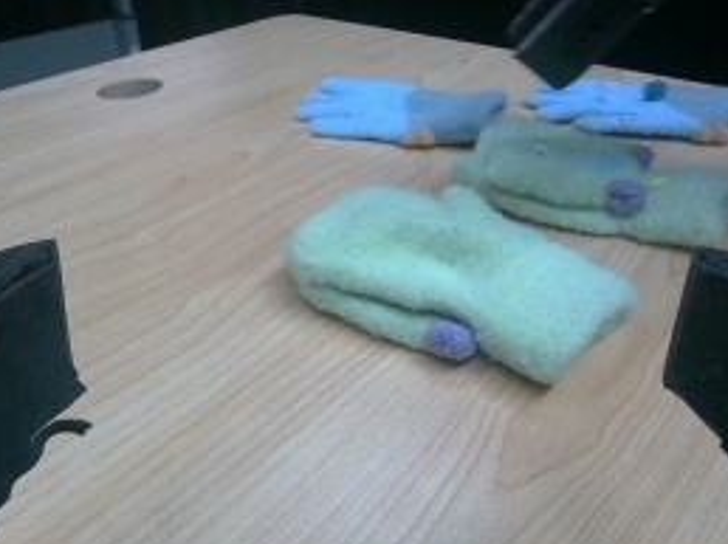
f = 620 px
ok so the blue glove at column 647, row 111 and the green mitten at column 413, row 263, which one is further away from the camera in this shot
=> blue glove
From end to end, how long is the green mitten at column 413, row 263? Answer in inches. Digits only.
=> 4.1
